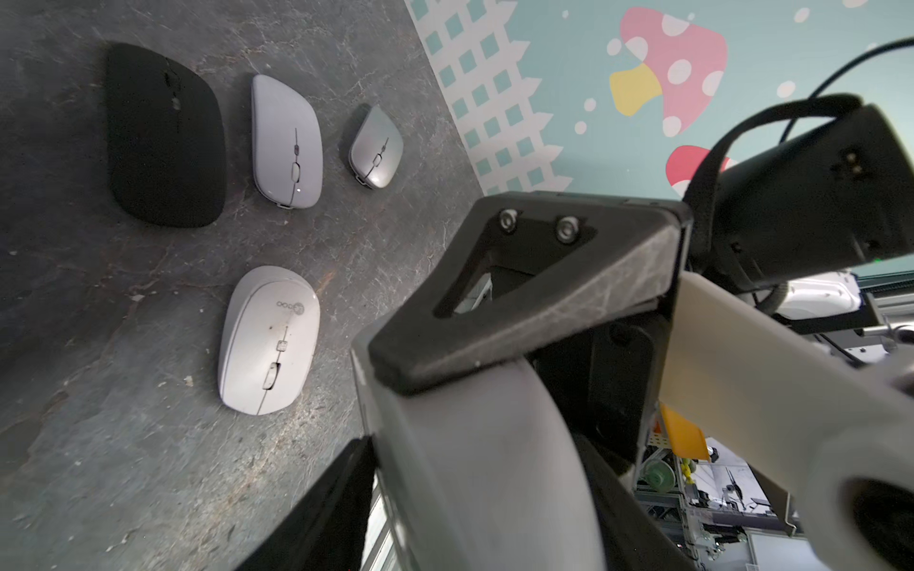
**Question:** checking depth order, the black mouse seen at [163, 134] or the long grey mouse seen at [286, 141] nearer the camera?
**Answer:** black mouse

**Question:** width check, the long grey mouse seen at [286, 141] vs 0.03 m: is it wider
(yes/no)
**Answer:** yes

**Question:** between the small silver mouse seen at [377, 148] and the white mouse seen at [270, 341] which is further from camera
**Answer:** small silver mouse

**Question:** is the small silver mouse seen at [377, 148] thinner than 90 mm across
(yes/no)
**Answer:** yes

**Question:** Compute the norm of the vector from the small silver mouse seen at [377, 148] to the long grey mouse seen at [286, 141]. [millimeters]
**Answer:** 115

